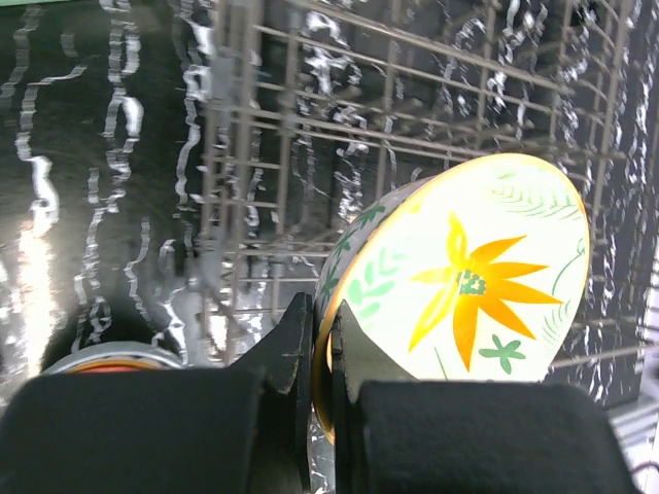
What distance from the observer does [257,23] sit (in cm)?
31.9

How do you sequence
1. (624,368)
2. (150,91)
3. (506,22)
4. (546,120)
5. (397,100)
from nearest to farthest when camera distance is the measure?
(150,91)
(397,100)
(506,22)
(546,120)
(624,368)

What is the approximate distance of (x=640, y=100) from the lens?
0.563m

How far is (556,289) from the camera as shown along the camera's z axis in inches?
6.56

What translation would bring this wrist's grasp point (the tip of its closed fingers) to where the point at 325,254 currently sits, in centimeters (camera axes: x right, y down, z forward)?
(-0.3, -1.6, 22.8)

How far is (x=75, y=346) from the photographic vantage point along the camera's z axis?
0.975ft

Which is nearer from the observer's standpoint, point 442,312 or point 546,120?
point 442,312

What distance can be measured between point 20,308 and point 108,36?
0.656 ft

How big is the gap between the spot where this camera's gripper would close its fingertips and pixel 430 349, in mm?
63

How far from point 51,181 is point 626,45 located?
67.8cm

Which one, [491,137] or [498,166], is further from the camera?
[491,137]

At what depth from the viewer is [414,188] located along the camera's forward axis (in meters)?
0.120

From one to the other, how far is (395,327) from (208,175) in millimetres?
213

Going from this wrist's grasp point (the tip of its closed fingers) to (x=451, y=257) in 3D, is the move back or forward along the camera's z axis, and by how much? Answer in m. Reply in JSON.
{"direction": "forward", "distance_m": 0.027}

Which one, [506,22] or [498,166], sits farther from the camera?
[506,22]

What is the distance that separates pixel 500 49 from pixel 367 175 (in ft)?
0.713

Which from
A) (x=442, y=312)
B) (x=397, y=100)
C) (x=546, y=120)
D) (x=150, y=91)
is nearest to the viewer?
(x=442, y=312)

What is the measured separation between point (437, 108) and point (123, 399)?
42.8cm

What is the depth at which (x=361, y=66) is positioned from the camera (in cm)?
36.5

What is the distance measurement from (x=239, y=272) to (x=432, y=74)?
0.272 m

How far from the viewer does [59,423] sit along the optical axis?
31mm

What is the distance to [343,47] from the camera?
0.354 m

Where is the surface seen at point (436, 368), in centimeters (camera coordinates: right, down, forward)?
(4.7, 5.3, 18.0)

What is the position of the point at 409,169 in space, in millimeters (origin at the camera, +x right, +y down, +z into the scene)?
(79, -82, 406)

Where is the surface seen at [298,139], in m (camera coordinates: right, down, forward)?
(-0.029, -0.097, 0.349)

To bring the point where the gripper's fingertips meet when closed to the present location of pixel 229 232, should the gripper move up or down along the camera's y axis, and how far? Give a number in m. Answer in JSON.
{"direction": "up", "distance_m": 0.035}

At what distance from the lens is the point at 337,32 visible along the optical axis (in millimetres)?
350
